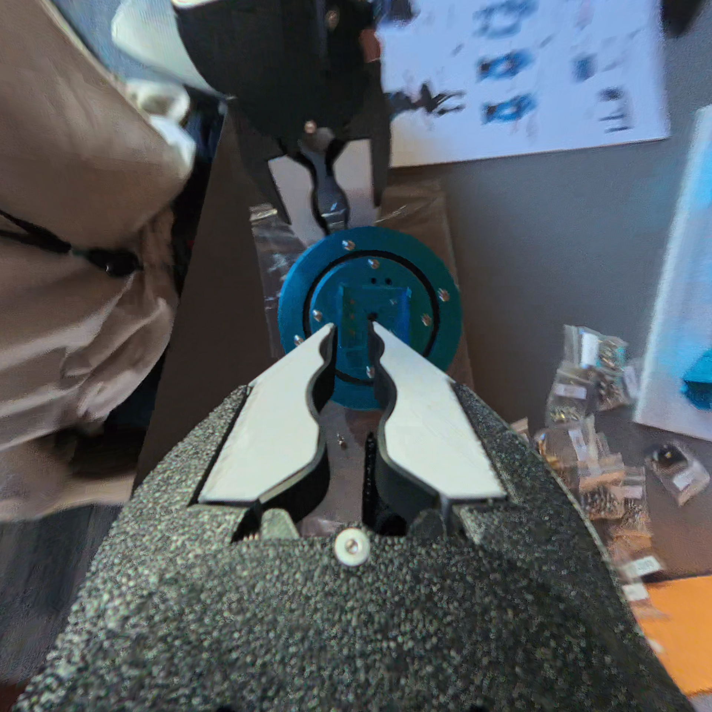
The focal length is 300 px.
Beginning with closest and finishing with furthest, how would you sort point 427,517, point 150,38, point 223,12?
point 427,517
point 223,12
point 150,38

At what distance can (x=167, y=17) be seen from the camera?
36.9 centimetres

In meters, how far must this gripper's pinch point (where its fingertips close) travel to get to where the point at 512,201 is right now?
0.232

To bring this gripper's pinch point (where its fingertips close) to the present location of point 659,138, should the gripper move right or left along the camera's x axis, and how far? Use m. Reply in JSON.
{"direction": "right", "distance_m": 0.291}

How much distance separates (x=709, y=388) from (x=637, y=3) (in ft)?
1.211

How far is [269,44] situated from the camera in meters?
0.090

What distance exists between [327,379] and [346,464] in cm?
18.4

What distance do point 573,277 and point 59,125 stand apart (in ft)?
1.486

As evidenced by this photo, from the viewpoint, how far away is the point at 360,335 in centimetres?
19.4

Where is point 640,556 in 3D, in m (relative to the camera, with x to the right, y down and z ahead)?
(0.266, 0.187, 0.279)

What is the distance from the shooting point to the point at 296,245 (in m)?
0.266

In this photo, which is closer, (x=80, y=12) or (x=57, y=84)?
(x=57, y=84)

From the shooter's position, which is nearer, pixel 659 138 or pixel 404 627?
pixel 404 627

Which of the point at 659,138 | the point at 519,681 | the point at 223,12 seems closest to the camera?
the point at 519,681

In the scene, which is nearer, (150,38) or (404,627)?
(404,627)

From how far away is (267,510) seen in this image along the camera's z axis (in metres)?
0.060

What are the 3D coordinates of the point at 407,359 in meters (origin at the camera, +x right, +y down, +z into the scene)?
(0.018, 0.001, 0.106)

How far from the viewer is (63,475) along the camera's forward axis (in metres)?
0.339

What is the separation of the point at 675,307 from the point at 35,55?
55.7 centimetres

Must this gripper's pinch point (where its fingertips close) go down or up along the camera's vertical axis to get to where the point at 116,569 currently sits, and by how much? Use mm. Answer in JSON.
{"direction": "down", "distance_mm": 52}

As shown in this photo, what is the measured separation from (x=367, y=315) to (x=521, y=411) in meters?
0.186

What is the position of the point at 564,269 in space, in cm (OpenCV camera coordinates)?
(19.6, -8.1, 28.1)

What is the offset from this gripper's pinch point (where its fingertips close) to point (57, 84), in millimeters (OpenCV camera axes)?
(-224, -190, 73)

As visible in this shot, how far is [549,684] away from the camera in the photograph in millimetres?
38

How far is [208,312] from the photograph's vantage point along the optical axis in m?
0.262

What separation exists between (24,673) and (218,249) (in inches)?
62.30

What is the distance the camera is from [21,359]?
264 mm
